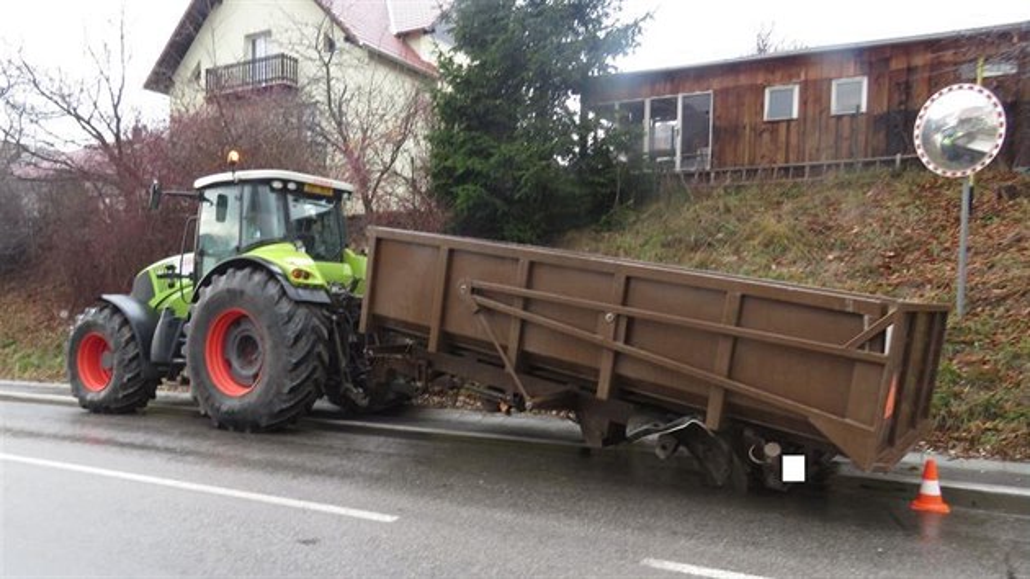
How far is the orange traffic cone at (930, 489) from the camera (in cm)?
519.1
